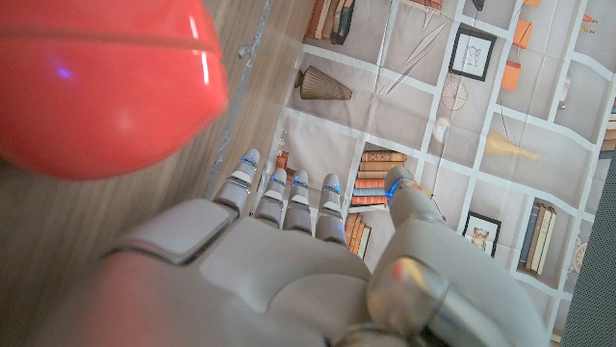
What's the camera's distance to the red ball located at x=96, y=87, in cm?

Maybe 4.3 cm.

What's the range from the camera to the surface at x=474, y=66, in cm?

51.5 cm.

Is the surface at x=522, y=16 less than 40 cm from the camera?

No.

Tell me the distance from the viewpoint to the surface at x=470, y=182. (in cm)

I'd say 52.2 cm.

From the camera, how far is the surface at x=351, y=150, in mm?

Roughly 502 mm from the viewpoint.

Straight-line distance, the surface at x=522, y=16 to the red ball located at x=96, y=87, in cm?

Around 80.8 cm.

